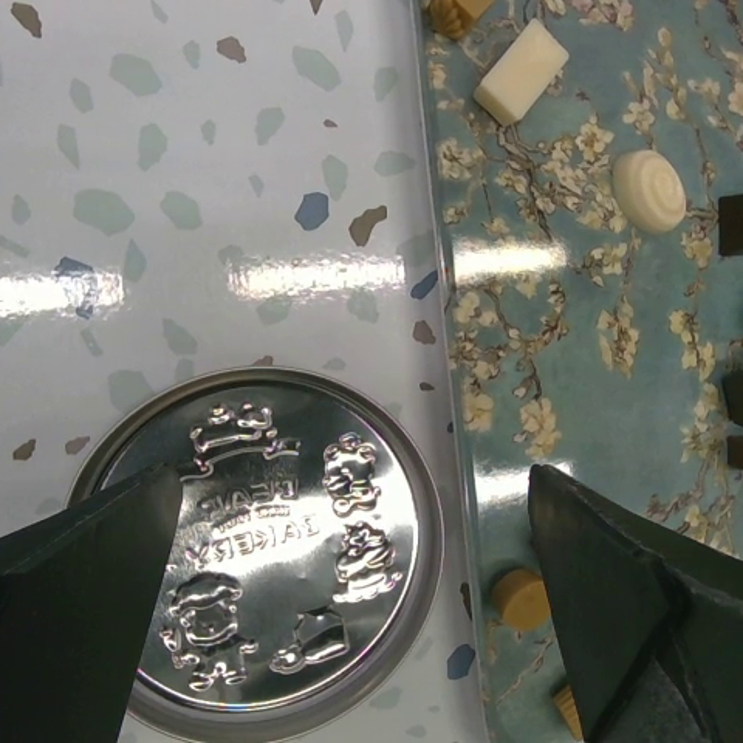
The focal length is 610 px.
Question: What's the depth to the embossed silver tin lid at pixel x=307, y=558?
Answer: 234 mm.

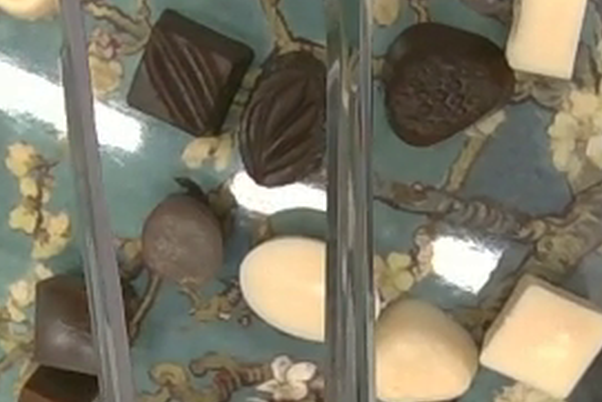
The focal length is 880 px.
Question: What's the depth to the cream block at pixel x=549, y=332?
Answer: 235 mm.

